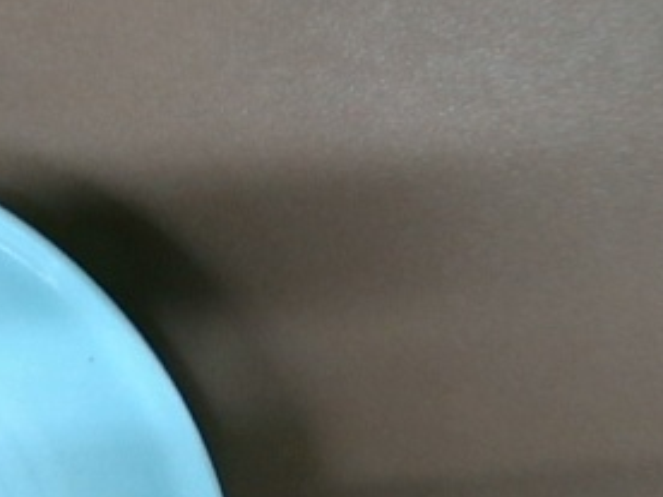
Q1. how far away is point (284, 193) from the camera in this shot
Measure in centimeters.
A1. about 18.7 cm

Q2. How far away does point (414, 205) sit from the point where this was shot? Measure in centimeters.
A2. about 18.6 cm

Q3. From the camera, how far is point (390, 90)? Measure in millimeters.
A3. about 183 mm

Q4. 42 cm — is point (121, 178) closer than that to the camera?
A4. yes

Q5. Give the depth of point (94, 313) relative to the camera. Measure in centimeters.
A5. about 18.6 cm

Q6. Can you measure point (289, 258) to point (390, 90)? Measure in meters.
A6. about 0.039 m

